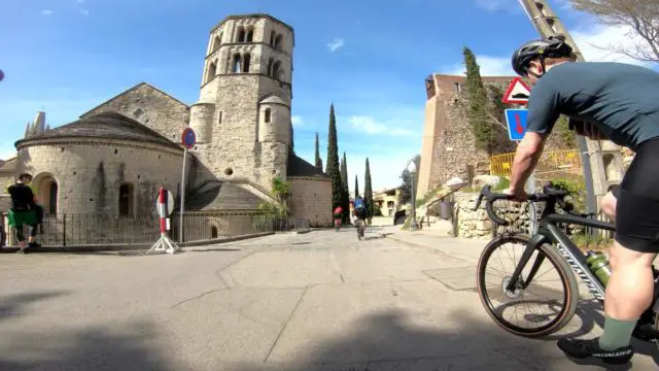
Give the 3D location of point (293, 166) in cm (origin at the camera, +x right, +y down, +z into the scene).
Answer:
(-333, -179, 3058)

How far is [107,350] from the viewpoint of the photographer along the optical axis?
2.01 meters

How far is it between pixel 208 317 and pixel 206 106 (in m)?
29.0

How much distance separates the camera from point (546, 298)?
2682 millimetres

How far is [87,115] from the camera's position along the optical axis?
29.1m

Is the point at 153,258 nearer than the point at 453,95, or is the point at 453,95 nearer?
the point at 153,258

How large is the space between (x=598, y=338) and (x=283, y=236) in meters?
15.2

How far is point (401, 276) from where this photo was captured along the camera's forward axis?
4090 mm

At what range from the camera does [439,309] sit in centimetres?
269

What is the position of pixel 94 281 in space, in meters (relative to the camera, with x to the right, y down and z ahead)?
(-2.88, 1.18, 3.99)

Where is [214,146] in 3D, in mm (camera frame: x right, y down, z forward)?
(-9963, -3351, 28297)

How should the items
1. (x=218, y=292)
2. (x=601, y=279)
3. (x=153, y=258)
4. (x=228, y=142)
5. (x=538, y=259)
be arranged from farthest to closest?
(x=228, y=142) > (x=153, y=258) > (x=218, y=292) > (x=538, y=259) > (x=601, y=279)

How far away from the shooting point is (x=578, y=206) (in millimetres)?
7703

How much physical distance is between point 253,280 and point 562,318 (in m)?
3.18

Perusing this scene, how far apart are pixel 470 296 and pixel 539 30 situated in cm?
591

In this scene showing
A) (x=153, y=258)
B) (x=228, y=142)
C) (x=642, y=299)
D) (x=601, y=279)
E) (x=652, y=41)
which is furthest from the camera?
(x=228, y=142)

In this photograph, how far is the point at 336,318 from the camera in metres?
2.55

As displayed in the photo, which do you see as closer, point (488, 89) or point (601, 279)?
point (601, 279)

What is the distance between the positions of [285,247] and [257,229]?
13877mm

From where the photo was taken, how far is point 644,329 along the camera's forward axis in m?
1.64

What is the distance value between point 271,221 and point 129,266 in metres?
17.0

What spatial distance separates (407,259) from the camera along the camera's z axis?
5.64 meters

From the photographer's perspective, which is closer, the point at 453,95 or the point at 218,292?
the point at 218,292
